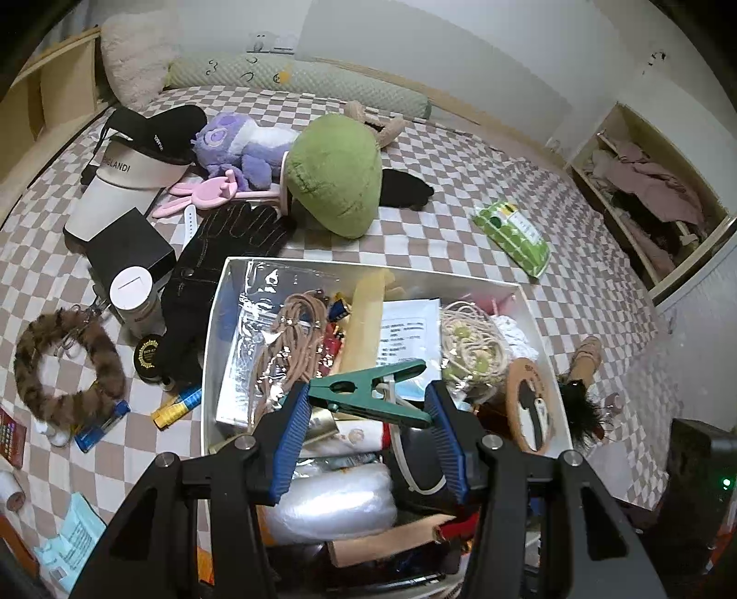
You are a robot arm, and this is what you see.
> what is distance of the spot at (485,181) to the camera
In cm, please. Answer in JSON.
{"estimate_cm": 65.9}
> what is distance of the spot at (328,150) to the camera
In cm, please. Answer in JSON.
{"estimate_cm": 28.0}
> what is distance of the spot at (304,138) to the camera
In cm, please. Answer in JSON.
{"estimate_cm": 28.1}
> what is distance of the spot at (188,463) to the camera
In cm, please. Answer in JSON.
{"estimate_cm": 6.5}
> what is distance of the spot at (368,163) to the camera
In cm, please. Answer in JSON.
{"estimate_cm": 31.4}
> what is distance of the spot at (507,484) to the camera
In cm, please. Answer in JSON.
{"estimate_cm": 5.6}
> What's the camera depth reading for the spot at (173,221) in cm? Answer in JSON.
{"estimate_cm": 32.5}
